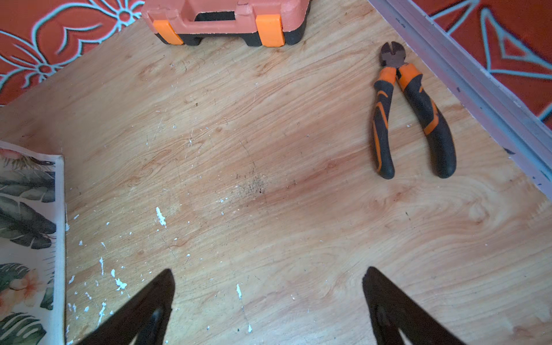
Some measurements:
Question: Turn this picture through a full turn: is the handle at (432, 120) then on the left or right of it?
Answer: right

Question: Is the handle farther from the right or left edge of the photo?
Answer: left

